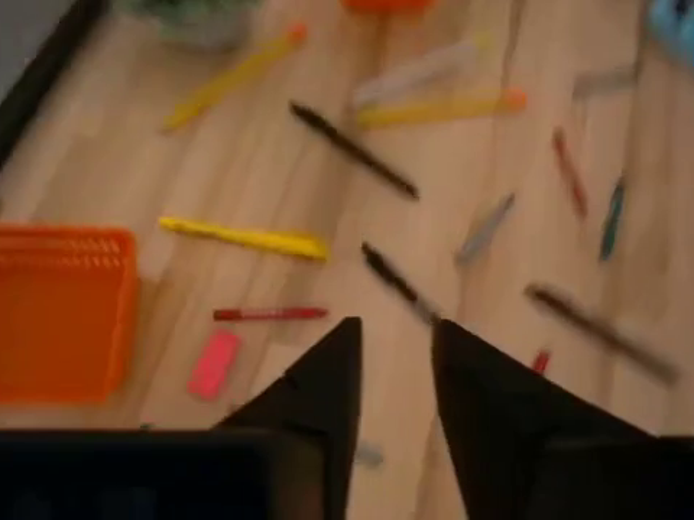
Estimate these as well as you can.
Query: Distance of the spot at pixel (206, 384) from the lens? I need it in inches.
Result: 13.5 inches
Query: Distance of the spot at pixel (207, 169) from the lens? I need it in inches.
Result: 15.9 inches
Query: Distance of the spot at pixel (133, 71) from the lens? I need it in inches.
Result: 16.9 inches
Query: Distance of the spot at pixel (369, 155) from the lens? I need it in inches.
Result: 16.4 inches
Query: Distance of the spot at pixel (409, 218) from the lens? I need it in inches.
Result: 16.0 inches
Query: Distance of the spot at pixel (354, 45) from the lens? I need it in inches.
Result: 18.3 inches
Query: Estimate the true distance between the spot at pixel (207, 169) and the spot at pixel (369, 155). I need it in inches.
Result: 5.5 inches
Query: what is distance of the spot at pixel (450, 383) to the camera
I need it in inches.
Result: 3.6 inches
